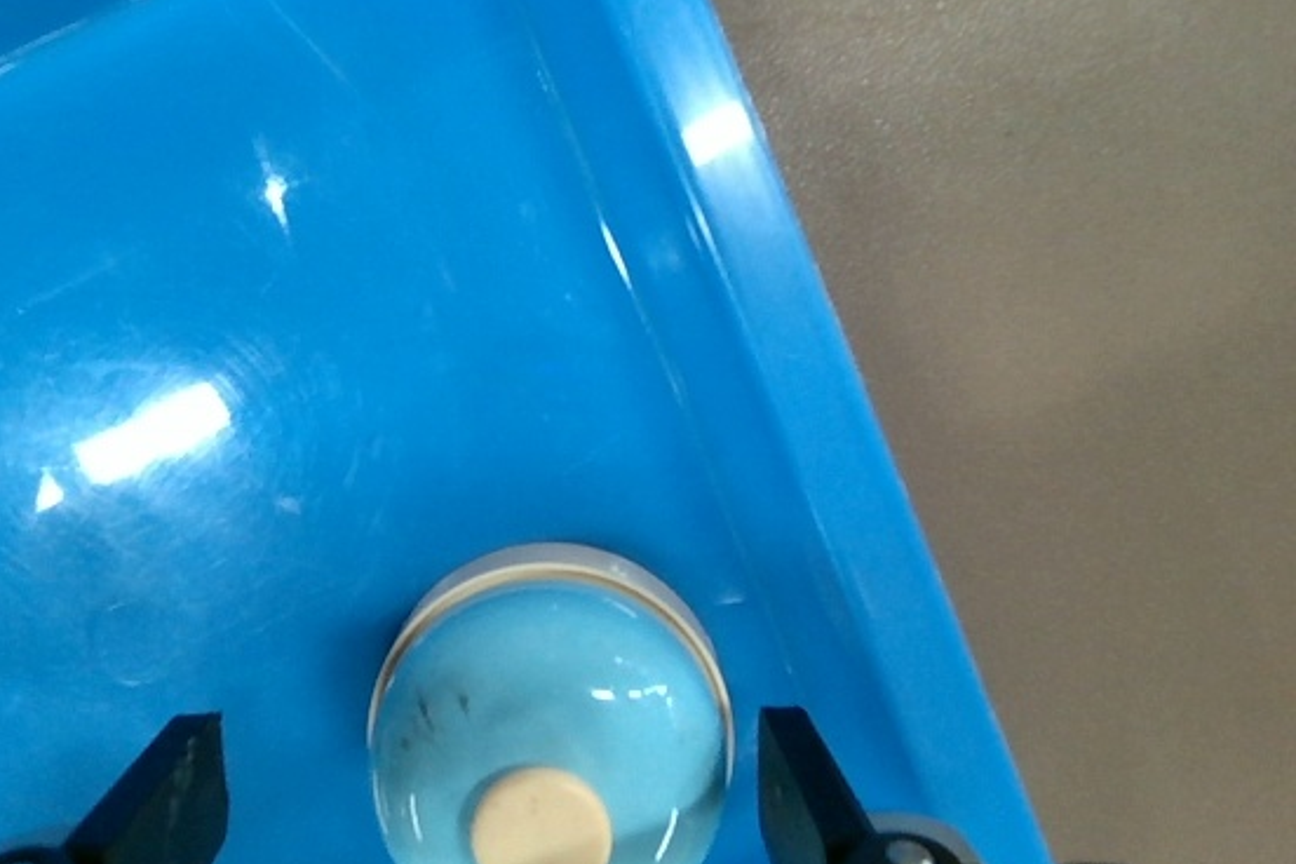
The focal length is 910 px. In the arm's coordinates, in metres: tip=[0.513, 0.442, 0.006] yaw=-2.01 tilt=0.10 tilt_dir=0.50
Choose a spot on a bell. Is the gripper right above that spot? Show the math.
Bell: pixel (550, 752)
Where the gripper would land: (490, 726)
Offset right in the picture: about 0.013 m
Offset up in the picture: about 0.010 m (as if seen from straight overhead; perspective puts the point's pixel below the landing spot)
Picture right, in the arm's axes = (cos(yaw), sin(yaw)) = (cos(-2.01), sin(-2.01)) = (-0.425, -0.905)
Picture up, in the arm's axes = (-sin(yaw), cos(yaw)) = (0.905, -0.425)
Move = offset right * picture right + offset up * picture up = 0.013 * (-0.425, -0.905) + 0.010 * (0.905, -0.425) = (0.004, -0.016) m
Target = tip + move = (0.513, 0.442) + (0.004, -0.016) = (0.517, 0.426) m
Distance to move = sqrt(0.004^2 + (-0.016)^2) = 0.016 m
Lined up (within 0.02 m)? 0.016 < 0.02, so yes
